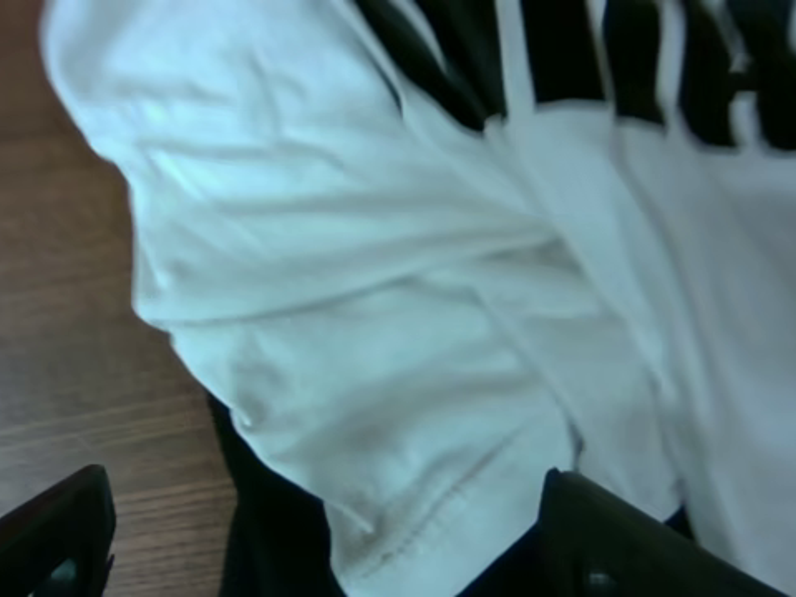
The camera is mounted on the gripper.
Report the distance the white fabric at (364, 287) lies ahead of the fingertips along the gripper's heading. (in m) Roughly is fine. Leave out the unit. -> 0.07
